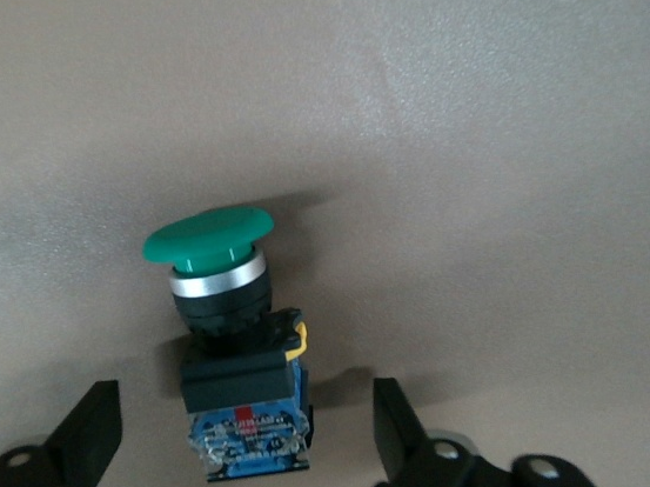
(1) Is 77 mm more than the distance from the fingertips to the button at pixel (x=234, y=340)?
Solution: yes
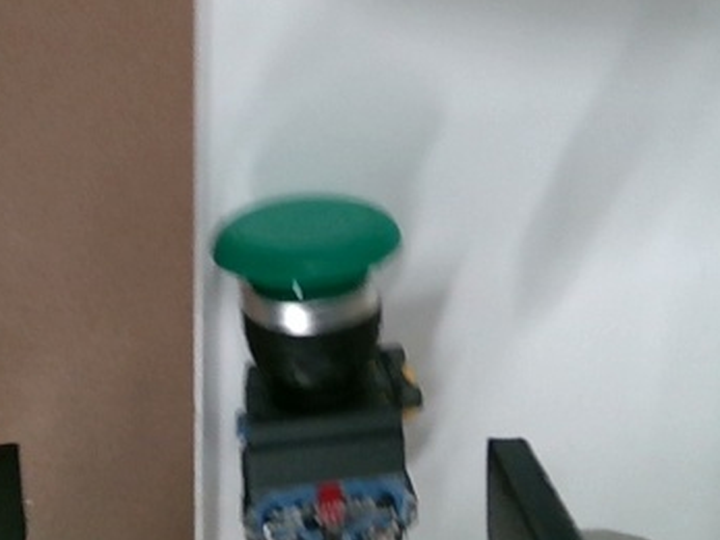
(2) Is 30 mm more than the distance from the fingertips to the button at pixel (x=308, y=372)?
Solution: no
